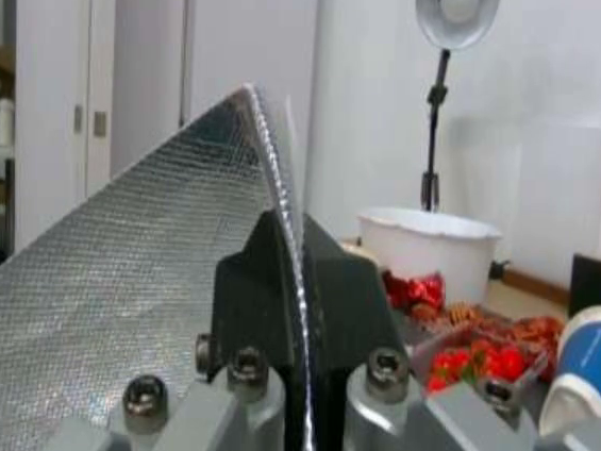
How far does the camera sit from point (539, 119)?

~1007 mm

How far is point (415, 133) from where the picture was taken?

~1263 mm

Find the depth of point (414, 260).

~776 mm

I'd like the distance from the camera to point (270, 256).

~119 mm

